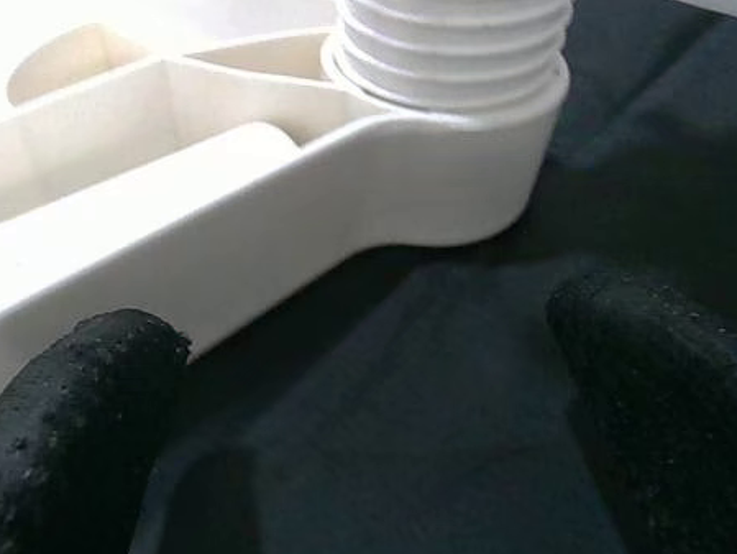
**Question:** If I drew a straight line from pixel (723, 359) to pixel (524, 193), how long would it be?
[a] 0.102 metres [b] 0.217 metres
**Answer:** a

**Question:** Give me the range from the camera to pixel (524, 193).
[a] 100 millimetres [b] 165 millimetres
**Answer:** b

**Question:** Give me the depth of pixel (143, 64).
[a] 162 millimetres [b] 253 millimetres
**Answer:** a

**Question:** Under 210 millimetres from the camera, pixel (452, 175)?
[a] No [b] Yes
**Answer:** b

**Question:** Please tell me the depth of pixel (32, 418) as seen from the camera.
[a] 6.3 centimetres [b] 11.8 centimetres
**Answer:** a

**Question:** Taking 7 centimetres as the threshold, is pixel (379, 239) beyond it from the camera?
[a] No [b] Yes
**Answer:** b

